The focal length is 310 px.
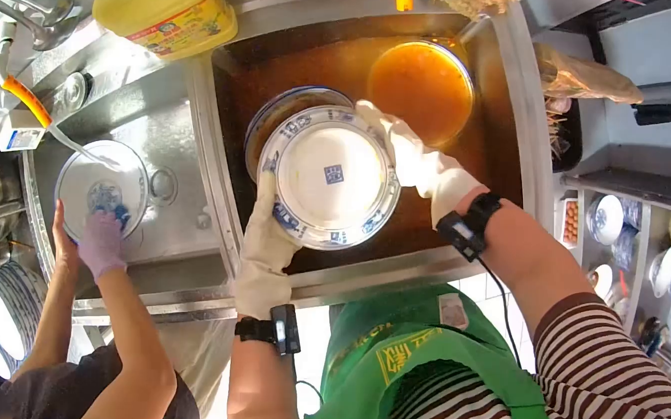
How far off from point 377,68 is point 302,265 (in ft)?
1.397

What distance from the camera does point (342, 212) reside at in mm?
453

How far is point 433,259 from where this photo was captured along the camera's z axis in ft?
2.043

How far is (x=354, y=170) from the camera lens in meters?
0.431

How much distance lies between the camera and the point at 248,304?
1.380ft

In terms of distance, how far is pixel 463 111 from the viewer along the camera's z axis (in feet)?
1.986

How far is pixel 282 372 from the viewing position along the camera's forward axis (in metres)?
0.373

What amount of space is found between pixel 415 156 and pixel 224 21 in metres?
0.357

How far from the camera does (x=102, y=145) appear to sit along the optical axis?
561mm

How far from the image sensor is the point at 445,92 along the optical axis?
59.4cm

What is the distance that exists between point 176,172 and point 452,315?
2.447ft

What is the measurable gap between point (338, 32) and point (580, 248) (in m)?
1.525

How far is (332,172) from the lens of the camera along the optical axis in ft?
1.414

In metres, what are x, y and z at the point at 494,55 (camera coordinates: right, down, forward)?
(0.336, -0.338, 0.539)

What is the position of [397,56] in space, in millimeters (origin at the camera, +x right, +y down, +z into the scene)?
(124, -317, 571)

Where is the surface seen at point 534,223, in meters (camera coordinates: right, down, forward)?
(0.259, 0.016, 0.341)

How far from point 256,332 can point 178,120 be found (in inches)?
23.13
